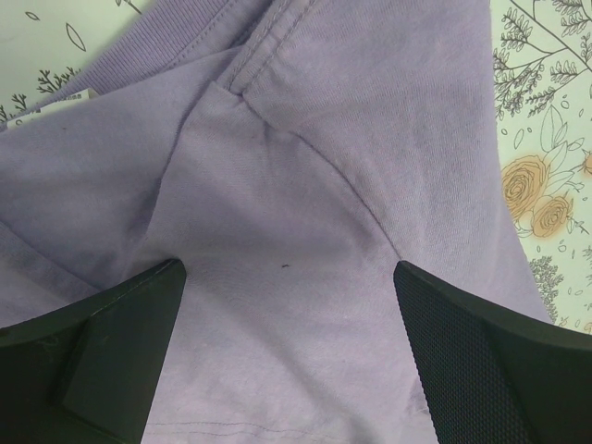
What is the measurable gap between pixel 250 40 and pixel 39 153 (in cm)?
7.8

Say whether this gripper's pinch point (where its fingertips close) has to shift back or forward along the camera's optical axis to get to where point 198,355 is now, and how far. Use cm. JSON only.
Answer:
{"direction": "forward", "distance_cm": 2.0}

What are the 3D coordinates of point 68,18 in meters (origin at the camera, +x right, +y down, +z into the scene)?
(-0.065, -0.061, 0.106)

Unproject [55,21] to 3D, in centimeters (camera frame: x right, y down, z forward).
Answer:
(-6.8, -6.0, 10.5)

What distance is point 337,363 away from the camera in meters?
0.20

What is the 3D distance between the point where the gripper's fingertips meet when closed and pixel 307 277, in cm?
2.0

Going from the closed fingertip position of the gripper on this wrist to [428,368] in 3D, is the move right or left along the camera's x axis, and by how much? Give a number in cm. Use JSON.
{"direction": "right", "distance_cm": 4.5}

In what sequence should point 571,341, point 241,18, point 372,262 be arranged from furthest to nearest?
point 372,262 > point 241,18 > point 571,341

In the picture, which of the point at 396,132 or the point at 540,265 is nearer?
the point at 396,132

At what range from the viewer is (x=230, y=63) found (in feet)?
0.40

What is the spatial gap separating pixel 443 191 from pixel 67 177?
15.3cm

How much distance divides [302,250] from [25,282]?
0.11 m

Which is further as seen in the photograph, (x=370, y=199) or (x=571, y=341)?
(x=370, y=199)

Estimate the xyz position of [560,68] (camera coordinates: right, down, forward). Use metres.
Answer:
(0.128, -0.074, 0.169)

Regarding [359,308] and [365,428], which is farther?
[365,428]

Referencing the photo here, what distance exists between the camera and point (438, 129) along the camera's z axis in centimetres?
15.4

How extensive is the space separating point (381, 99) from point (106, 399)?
13.5 centimetres

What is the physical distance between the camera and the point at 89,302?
0.10 metres

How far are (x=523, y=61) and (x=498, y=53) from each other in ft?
0.05

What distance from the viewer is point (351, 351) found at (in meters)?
0.20

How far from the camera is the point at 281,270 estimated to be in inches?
6.33

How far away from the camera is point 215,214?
0.14 m

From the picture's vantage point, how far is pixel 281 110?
0.435 feet

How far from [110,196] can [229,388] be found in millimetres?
113

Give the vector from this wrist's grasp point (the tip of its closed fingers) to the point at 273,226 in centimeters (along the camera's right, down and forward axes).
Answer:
(-0.5, -1.8, 0.1)

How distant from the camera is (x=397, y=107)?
14.6cm

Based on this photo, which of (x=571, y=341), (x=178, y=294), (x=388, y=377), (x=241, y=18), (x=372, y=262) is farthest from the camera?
(x=388, y=377)
